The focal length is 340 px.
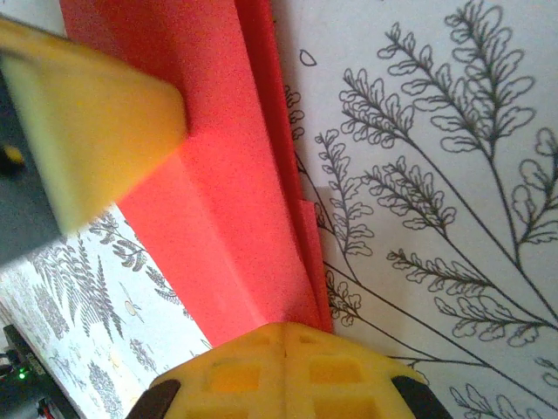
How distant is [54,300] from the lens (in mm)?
255

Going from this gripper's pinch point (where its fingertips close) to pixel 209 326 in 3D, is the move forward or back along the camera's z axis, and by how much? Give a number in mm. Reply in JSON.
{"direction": "forward", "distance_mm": 23}

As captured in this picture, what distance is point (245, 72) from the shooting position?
0.07 m

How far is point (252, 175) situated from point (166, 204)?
0.04 meters

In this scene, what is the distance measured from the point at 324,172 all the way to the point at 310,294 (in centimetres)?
3.0

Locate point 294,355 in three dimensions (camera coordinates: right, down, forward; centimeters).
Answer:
(0.3, 3.1, 7.1)

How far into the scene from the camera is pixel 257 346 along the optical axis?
0.08 meters

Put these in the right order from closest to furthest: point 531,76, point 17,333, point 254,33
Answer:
1. point 531,76
2. point 254,33
3. point 17,333

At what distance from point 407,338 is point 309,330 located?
23 millimetres

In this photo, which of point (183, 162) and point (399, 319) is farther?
point (183, 162)

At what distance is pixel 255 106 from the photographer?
0.07 meters

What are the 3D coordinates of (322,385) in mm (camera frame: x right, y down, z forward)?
(7, 31, 60)

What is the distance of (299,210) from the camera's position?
0.247 feet

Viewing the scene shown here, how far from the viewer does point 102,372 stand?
0.762 feet

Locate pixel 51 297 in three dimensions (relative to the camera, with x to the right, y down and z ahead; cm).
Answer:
(-17.8, 6.8, 26.0)

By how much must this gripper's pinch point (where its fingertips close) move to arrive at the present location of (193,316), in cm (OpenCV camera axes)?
(-3.3, 0.3, 2.9)

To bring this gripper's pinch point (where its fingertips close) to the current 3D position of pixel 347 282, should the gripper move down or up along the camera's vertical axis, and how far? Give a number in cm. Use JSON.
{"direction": "up", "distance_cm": 1.9}

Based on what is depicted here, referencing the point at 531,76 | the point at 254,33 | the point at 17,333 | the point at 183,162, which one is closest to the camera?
the point at 531,76

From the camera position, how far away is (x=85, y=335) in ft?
0.76

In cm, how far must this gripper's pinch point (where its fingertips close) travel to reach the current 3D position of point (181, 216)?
4.8

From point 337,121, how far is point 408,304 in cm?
3.9

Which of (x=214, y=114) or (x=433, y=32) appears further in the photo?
(x=214, y=114)

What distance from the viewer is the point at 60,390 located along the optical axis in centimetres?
36.6

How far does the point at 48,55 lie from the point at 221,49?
0.03 metres

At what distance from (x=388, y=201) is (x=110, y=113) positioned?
5.9cm

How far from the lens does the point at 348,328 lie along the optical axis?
8.0 cm
